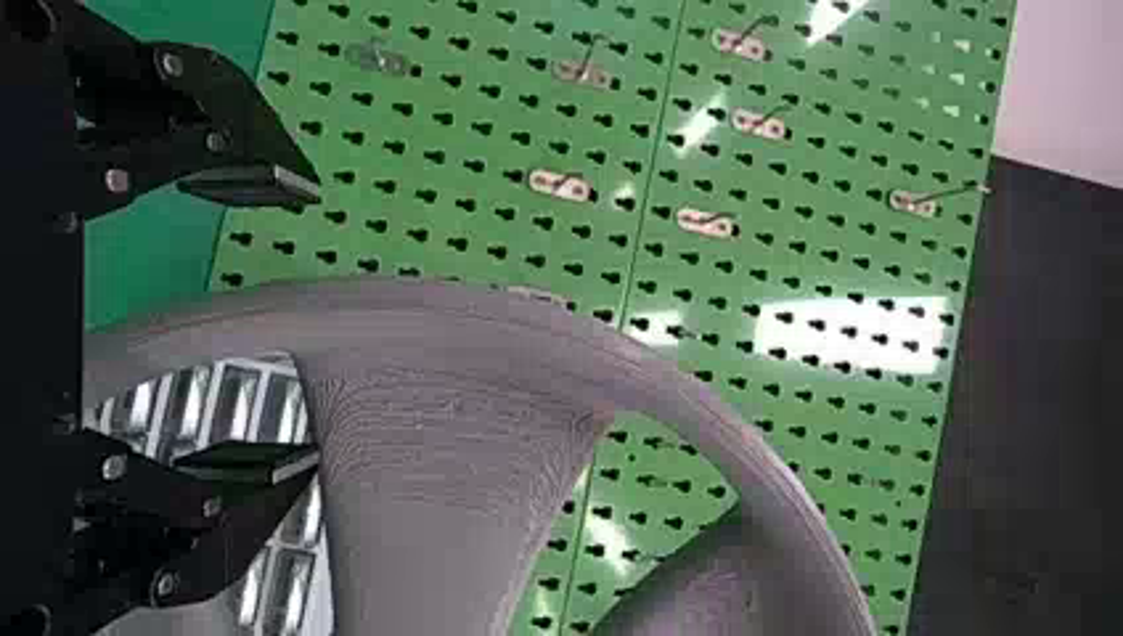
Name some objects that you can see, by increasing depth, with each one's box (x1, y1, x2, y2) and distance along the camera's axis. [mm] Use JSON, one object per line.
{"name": "metal pegboard hook", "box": [344, 37, 411, 77], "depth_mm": 679}
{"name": "metal pegboard hook", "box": [530, 170, 593, 201], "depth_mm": 717}
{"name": "metal pegboard hook", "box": [554, 34, 612, 90], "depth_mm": 718}
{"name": "metal pegboard hook", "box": [675, 207, 739, 238], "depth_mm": 745}
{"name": "green pegboard", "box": [215, 0, 1012, 633], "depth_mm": 749}
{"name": "metal pegboard hook", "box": [731, 101, 795, 140], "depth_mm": 760}
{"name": "metal pegboard hook", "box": [887, 180, 991, 217], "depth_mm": 788}

